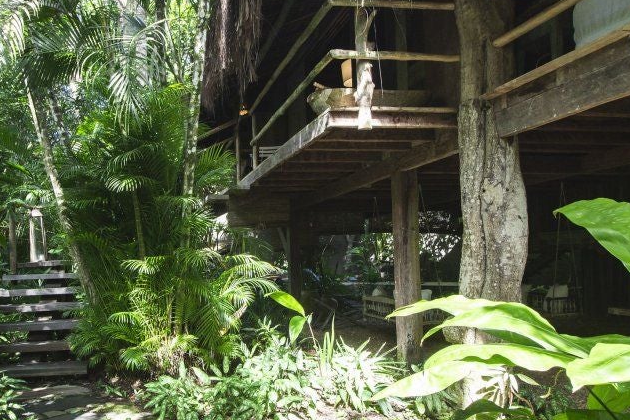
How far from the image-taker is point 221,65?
5.25 metres

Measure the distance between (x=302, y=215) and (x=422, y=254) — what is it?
13.0ft

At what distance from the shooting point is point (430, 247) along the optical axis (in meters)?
10.5

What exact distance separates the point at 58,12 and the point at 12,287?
335 cm

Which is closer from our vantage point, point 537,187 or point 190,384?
point 190,384

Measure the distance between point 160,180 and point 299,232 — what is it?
3.72 meters

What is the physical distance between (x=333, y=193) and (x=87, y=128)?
3.03 metres

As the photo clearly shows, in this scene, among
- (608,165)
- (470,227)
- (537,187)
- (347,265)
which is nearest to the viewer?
(470,227)

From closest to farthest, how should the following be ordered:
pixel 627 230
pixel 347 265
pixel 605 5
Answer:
pixel 627 230, pixel 605 5, pixel 347 265

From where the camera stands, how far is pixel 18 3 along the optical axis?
3.70 m

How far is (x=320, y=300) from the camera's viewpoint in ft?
26.7

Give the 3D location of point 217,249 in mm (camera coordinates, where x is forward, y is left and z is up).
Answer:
(5359, 1054, -418)

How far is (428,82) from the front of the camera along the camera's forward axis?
4.21 meters

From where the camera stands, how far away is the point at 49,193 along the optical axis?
4633 mm

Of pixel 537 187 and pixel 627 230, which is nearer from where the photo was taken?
pixel 627 230

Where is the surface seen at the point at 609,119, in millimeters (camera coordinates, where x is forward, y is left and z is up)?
(3717, -2137, 666)

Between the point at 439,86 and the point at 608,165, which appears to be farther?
the point at 608,165

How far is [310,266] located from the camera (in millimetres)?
10083

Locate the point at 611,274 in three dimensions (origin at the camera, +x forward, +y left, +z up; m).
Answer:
(6.65, -3.77, -0.81)

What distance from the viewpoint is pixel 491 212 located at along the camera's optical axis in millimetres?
3264

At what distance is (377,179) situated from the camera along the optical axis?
516cm

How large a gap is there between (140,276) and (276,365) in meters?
1.32

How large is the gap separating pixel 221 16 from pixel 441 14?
7.93 feet
